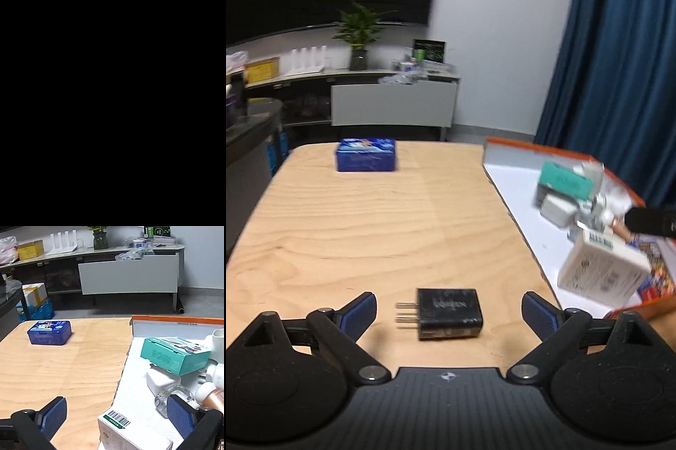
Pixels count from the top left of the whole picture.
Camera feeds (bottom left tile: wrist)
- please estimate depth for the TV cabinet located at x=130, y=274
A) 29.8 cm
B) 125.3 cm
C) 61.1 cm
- B)
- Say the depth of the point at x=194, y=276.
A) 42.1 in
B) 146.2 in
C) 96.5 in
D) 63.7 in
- D)
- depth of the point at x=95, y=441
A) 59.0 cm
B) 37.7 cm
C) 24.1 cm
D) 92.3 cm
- C)
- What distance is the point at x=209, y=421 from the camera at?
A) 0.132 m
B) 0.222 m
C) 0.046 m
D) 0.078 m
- D)
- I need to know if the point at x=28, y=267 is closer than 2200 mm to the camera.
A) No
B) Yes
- B)
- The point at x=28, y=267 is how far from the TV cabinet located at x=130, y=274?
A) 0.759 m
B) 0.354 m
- A)
